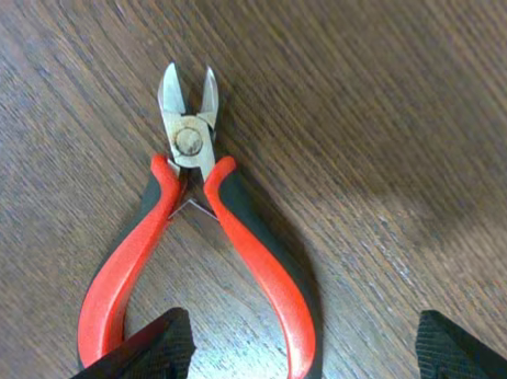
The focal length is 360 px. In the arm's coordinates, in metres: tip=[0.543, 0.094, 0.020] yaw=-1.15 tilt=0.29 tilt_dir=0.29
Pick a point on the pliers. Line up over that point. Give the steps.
Pliers: pixel (275, 270)
Where the gripper would land: (298, 304)
Gap right in the picture: about -0.006 m
Gap up in the picture: about 0.011 m
Picture right, in the arm's axes = (cos(yaw), sin(yaw)) = (cos(-1.15), sin(-1.15)) = (0.408, -0.913)
Picture up, in the arm's axes = (-sin(yaw), cos(yaw)) = (0.913, 0.408)
Move = gap right * picture right + gap up * picture up = -0.006 * (0.408, -0.913) + 0.011 * (0.913, 0.408) = (0.008, 0.010) m
Target = tip + move = (0.543, 0.094) + (0.008, 0.010) = (0.551, 0.104) m
Length of the move = sqrt(0.008^2 + 0.010^2) = 0.013 m
Already lined up (within 0.02 m)? 0.013 < 0.02, so yes
